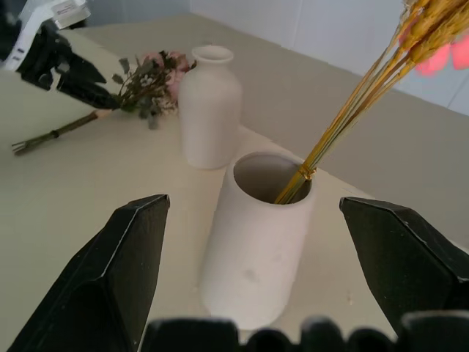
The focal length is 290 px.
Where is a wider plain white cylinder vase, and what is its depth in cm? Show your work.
Pixel: (254, 247)
Edge pixels: (212, 228), (301, 252)
Apparent size = sqrt((301 - 212)^2 + (252 - 228)^2) = 92 px
True size: about 6.2 cm
Depth = focal length * true size / apparent size = 290 * 6.2 / 92 = 19.5 cm
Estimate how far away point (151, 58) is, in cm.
45.0
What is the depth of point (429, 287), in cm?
6.3
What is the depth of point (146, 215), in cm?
8.0
